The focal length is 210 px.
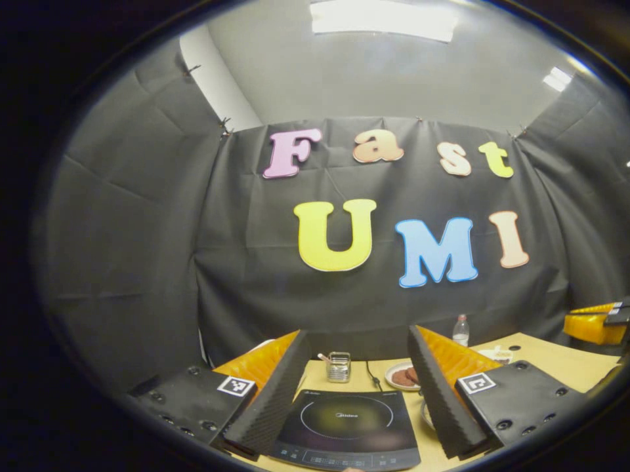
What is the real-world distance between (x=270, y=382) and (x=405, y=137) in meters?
1.23

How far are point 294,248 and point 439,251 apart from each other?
1.992 ft

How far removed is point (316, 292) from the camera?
81.3 centimetres

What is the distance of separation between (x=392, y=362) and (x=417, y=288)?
1.244 ft

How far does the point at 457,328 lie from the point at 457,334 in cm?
2.6

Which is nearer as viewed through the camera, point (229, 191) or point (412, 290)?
point (412, 290)

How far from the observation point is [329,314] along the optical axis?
2.588 feet

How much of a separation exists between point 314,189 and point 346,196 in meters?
0.16

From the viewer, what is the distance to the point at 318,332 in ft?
2.56

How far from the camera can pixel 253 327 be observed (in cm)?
83.0

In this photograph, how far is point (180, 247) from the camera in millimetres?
804

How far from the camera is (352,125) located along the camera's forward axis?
1047mm

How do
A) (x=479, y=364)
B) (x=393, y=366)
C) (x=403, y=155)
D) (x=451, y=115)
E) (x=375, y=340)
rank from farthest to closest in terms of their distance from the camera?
(x=451, y=115)
(x=403, y=155)
(x=375, y=340)
(x=393, y=366)
(x=479, y=364)

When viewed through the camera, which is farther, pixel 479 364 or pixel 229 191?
pixel 229 191

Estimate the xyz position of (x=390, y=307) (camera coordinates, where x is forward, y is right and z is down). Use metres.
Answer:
(0.753, 0.291, 0.326)

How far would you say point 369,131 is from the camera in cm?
100.6

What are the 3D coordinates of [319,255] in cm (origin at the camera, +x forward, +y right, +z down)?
(84.3, 1.9, 8.8)

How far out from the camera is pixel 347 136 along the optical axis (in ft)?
3.35

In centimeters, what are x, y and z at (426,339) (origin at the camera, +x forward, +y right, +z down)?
(10.7, 6.9, 7.8)

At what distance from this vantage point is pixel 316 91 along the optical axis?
5.718 ft

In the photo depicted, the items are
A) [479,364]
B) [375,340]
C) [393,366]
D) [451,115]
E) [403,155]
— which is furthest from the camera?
[451,115]

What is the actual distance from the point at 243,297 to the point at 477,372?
922 mm

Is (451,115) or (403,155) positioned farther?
(451,115)
